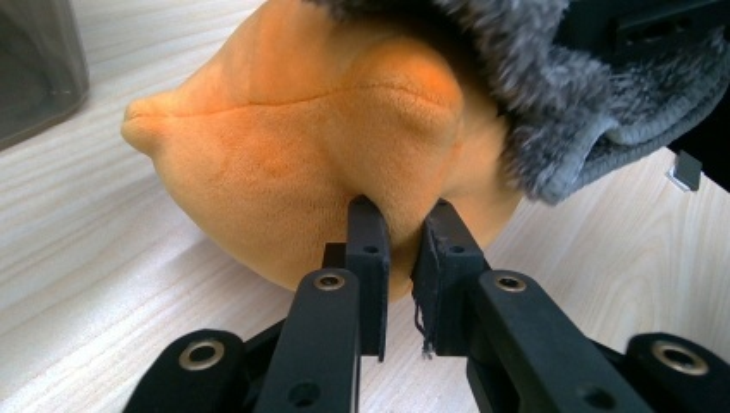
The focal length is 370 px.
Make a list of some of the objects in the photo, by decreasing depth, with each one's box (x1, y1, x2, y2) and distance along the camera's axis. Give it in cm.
1. clear plastic container: [0, 0, 88, 150], 16.1 cm
2. gray furry cloth: [308, 0, 730, 205], 9.6 cm

